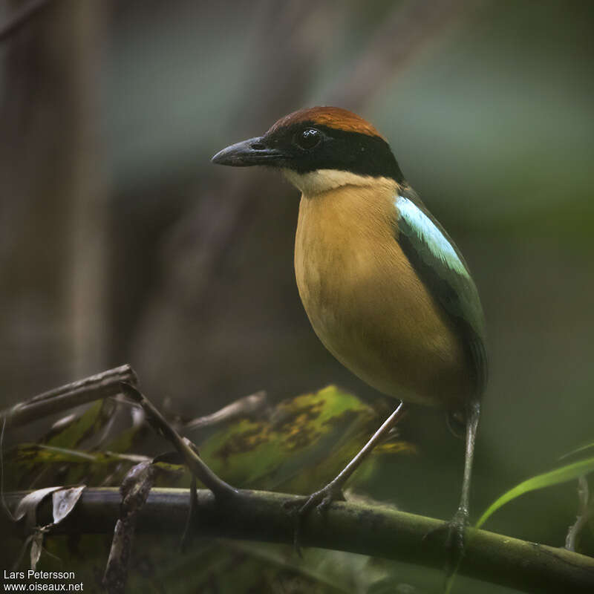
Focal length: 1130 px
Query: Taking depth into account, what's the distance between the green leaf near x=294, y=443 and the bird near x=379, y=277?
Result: roughly 7.5 cm
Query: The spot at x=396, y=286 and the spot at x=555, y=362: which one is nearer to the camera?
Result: That's the spot at x=396, y=286.
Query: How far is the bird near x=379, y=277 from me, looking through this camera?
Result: It's about 39.5 cm away.
